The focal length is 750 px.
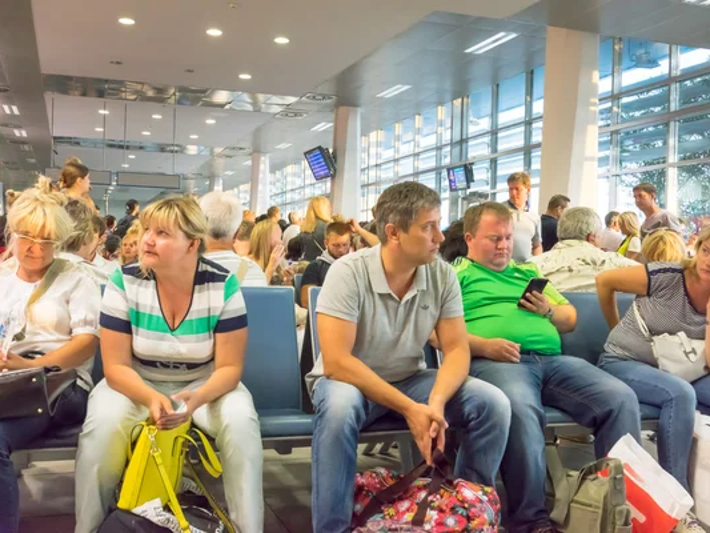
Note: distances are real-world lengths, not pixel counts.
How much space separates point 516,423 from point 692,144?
380 inches

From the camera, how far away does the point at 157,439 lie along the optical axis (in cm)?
228

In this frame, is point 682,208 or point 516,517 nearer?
point 516,517

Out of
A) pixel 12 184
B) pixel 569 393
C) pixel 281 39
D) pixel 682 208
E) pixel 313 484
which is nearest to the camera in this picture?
pixel 313 484

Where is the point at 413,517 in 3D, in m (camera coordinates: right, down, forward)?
(0.18, 0.79, 2.33)

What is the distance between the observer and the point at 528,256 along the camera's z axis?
5.05 m

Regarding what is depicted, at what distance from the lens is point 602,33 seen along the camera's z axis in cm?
945

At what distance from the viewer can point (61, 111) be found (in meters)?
14.9

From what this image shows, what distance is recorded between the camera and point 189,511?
2.27 meters

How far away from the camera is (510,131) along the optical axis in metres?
14.9

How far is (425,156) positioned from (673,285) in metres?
15.1

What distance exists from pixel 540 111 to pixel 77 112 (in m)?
9.09

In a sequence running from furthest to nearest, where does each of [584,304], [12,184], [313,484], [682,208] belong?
[12,184]
[682,208]
[584,304]
[313,484]

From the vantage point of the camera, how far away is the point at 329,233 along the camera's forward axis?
5.12m

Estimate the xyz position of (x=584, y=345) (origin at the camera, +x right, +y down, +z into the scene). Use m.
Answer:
(1.15, 0.40, 3.72)

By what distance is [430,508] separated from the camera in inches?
92.2

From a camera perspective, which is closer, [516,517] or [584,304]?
[516,517]

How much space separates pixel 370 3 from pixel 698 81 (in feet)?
18.7

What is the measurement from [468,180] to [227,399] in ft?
44.1

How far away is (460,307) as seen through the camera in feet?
9.49

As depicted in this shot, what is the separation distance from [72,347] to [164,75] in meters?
9.76

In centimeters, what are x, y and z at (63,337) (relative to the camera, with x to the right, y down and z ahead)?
(-107, 26, 274)

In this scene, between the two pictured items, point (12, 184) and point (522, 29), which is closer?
point (522, 29)
